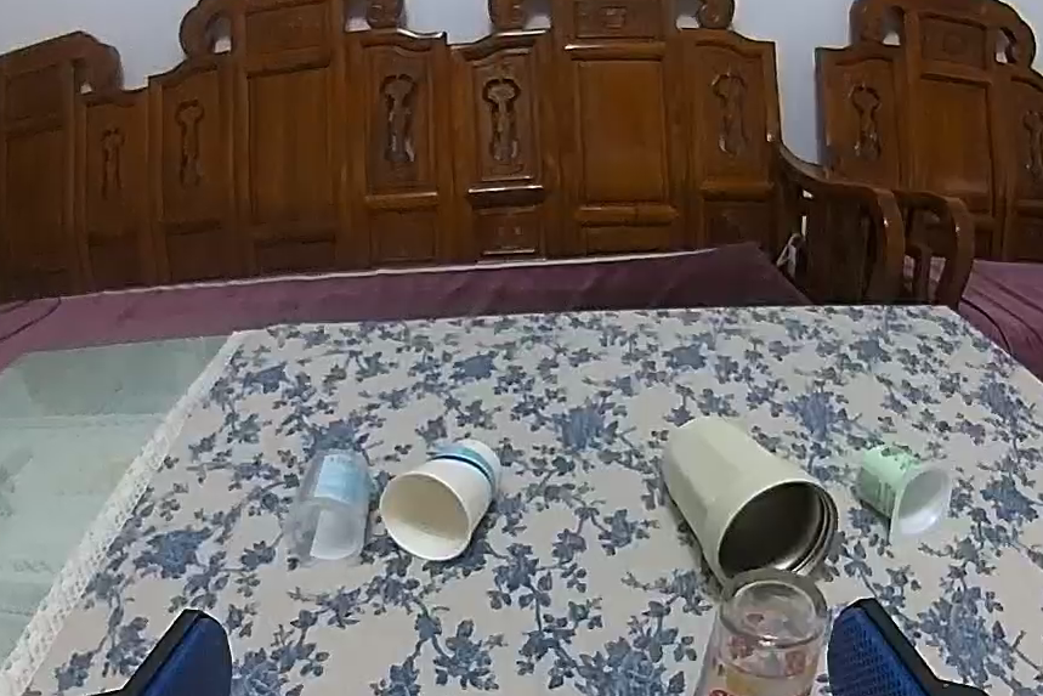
If crop_x is updated from the white paper cup at pixel <440, 501>'s center x to the cream steel-lined tumbler's center x, does the crop move toward the right or left?
A. left
B. right
B
Bucketing x into two bins where bin 0 is the left half, which does the cream steel-lined tumbler fall in, column 0 or column 1?
A. column 0
B. column 1
B
After a 90-degree counterclockwise rotation of the image, is the white paper cup at pixel <440, 501> positioned above or below the small green cup at pixel <905, 488>?
A. below
B. above
A
Is the small green cup at pixel <905, 488>'s pixel x-coordinate greater than half the image width?
A. yes
B. no
A
